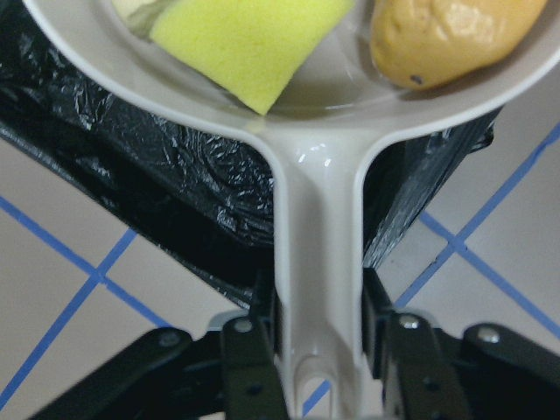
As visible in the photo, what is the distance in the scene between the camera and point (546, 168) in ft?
1.205

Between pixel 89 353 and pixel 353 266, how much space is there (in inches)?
13.31

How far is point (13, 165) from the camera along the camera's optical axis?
371mm

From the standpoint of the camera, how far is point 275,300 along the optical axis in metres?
0.135

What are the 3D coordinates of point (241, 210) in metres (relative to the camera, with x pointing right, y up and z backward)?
(-0.032, -0.001, -0.305)

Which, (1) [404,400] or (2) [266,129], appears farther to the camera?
(2) [266,129]

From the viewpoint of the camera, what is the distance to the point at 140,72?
158 millimetres

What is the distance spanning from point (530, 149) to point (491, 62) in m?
0.256

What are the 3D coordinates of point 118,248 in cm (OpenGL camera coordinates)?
(-15.1, -3.6, -36.9)

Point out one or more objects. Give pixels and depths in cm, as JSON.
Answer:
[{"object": "beige dustpan", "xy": [317, 218], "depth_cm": 14.1}, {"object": "yellow sponge wedge", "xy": [248, 39], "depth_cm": 15.4}]

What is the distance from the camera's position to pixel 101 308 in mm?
377

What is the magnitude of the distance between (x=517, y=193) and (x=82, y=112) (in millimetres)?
371

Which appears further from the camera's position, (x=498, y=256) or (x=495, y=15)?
(x=498, y=256)

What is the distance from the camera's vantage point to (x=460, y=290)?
0.374m

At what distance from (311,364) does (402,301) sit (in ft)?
0.821

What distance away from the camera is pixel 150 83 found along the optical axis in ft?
0.507

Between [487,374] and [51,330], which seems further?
[51,330]

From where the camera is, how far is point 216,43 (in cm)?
15.4
